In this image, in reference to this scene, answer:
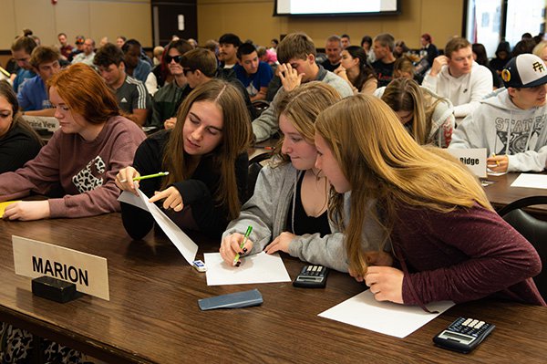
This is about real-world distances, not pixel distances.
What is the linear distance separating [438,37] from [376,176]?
41.0 ft

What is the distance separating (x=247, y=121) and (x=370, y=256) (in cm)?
73

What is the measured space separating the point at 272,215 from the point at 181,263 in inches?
14.5

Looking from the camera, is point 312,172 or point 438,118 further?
point 438,118

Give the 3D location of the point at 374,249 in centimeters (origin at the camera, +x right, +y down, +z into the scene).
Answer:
(25, 17, 157)

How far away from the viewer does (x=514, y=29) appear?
12281mm

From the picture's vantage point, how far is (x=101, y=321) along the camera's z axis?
4.59 feet

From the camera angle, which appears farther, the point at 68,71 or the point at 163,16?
the point at 163,16

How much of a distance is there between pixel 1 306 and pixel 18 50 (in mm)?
6012

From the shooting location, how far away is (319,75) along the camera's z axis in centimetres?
448

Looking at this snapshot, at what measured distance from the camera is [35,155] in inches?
113

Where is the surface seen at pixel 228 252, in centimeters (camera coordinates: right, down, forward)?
(-13, 20, 177)

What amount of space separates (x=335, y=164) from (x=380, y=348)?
0.44m

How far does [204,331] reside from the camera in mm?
1331

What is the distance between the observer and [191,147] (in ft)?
6.64

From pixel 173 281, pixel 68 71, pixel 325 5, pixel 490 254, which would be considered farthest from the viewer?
pixel 325 5

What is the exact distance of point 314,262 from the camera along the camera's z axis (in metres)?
1.72

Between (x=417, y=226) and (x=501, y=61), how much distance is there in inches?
361

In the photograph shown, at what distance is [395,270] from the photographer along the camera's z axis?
4.83 ft

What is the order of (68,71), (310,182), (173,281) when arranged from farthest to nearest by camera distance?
(68,71) > (310,182) > (173,281)

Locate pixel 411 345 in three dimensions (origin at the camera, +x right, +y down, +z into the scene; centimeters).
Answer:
(28, 33, 125)

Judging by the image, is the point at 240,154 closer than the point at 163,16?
Yes

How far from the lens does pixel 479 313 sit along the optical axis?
1.40 m
